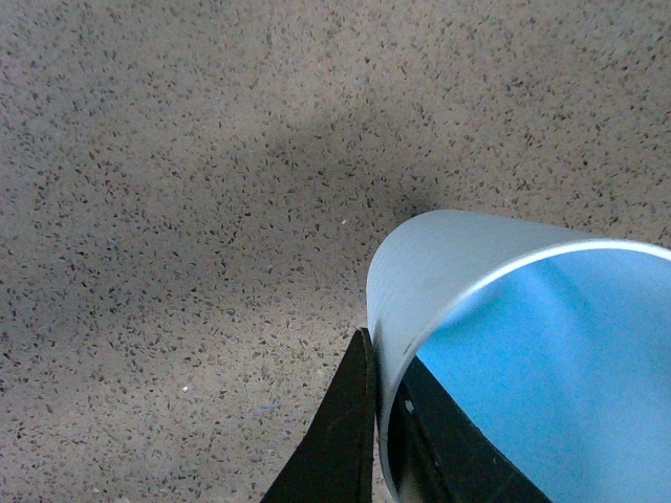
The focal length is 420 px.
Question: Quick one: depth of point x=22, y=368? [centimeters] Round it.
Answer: I'd say 18 centimeters.

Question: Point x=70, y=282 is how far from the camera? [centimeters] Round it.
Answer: That's 19 centimeters.

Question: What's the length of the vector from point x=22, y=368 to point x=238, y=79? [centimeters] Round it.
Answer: Just about 16 centimeters.

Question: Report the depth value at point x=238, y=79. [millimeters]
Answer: 191 millimeters from the camera.

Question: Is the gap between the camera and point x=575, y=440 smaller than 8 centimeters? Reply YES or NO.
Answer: NO

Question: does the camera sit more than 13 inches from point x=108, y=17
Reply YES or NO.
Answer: NO

